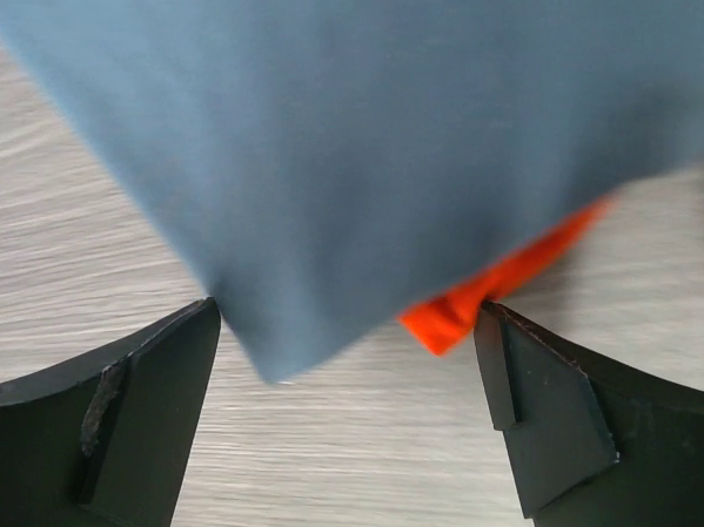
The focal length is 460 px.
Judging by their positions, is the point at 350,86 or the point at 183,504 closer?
the point at 350,86

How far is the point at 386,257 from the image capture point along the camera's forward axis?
0.17m

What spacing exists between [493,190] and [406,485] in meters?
0.12

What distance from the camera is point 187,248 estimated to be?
194 mm

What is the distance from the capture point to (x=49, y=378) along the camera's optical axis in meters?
0.08

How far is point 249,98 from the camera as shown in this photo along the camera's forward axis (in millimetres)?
166

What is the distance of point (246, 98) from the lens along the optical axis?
0.547 feet

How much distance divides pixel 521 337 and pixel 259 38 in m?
0.13

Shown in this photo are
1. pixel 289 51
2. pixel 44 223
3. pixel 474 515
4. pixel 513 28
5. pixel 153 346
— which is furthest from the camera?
pixel 44 223

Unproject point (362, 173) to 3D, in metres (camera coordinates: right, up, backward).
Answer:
(0.004, 0.031, -0.160)

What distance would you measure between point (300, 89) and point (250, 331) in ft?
0.32

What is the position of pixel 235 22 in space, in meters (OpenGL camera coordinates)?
(-0.041, 0.085, -0.161)

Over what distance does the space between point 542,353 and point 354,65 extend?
0.11 m

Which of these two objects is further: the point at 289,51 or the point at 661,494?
the point at 289,51

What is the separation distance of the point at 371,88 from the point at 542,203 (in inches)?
2.63

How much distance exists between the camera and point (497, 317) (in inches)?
5.22

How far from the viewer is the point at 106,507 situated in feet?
0.28

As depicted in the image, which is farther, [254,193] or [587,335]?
[254,193]

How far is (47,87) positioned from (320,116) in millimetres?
131

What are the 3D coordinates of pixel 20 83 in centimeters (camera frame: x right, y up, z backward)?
(-14.9, 8.1, -20.5)

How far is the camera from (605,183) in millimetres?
136

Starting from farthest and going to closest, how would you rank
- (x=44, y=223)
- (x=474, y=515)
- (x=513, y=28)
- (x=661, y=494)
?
1. (x=44, y=223)
2. (x=474, y=515)
3. (x=513, y=28)
4. (x=661, y=494)

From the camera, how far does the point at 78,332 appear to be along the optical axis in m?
0.23
